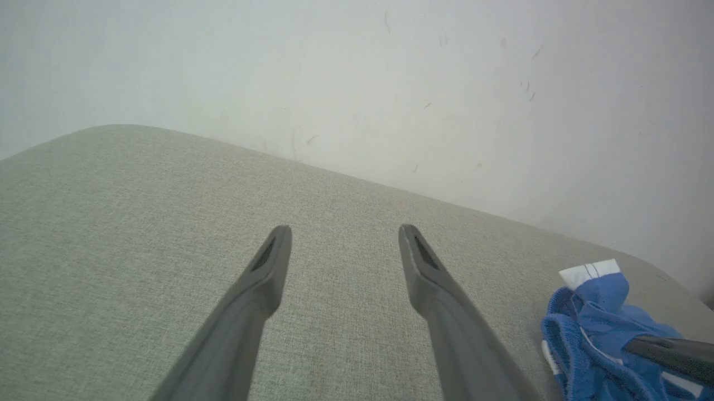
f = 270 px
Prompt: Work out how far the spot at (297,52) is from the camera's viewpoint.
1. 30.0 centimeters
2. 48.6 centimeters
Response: 2. 48.6 centimeters

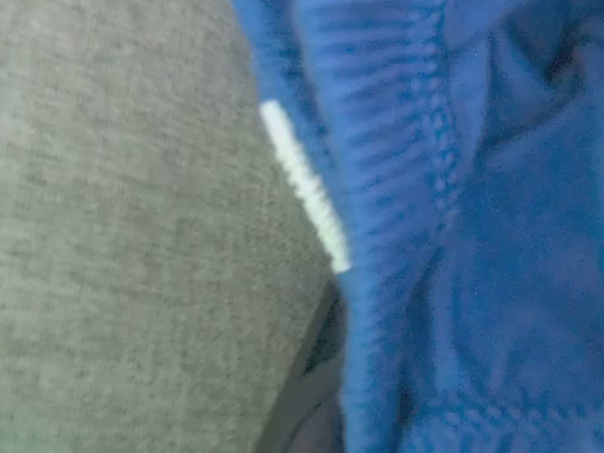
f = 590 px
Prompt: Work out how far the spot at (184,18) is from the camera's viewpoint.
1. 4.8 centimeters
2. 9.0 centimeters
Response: 2. 9.0 centimeters

